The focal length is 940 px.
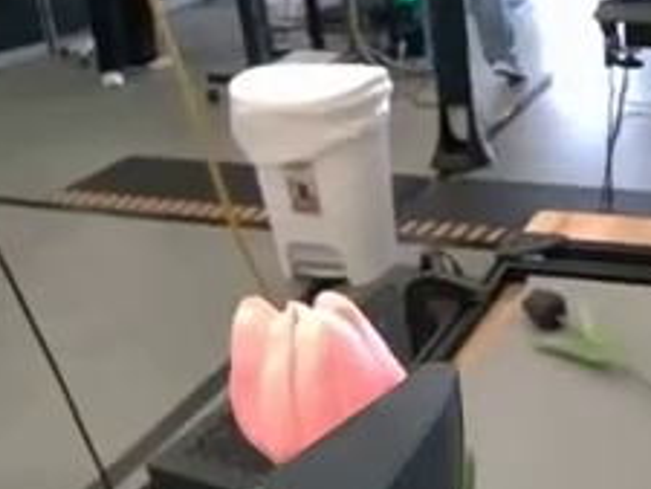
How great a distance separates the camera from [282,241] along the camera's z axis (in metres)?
2.971

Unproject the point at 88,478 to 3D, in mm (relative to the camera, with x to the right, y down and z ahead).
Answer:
(-510, 525, 2257)

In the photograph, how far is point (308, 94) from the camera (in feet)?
8.728

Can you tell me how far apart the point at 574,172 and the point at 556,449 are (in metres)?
2.835

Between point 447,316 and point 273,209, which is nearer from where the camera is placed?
point 447,316

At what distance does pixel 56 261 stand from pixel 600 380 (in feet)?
9.347

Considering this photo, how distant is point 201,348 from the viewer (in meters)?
2.694

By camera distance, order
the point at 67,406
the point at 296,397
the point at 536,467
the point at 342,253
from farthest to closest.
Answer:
the point at 342,253 > the point at 67,406 > the point at 536,467 > the point at 296,397

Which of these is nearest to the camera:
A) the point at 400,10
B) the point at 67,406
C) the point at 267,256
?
the point at 67,406

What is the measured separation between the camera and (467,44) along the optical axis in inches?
138.05

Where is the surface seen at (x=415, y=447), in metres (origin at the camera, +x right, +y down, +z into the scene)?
(0.008, 0.018, 0.082)

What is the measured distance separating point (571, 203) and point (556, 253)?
227.9 cm

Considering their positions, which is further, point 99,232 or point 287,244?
point 99,232

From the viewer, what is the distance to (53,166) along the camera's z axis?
424.3cm

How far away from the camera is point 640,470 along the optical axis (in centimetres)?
64.8

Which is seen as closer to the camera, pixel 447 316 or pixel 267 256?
pixel 447 316

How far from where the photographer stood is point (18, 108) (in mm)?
5192

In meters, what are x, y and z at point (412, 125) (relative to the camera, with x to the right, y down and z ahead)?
(0.389, -0.516, 4.106)

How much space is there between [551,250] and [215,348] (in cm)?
181.4

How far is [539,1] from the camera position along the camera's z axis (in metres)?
5.514

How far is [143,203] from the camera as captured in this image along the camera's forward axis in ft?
12.180

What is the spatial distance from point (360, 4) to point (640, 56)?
3491 millimetres

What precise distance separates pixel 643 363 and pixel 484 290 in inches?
7.32
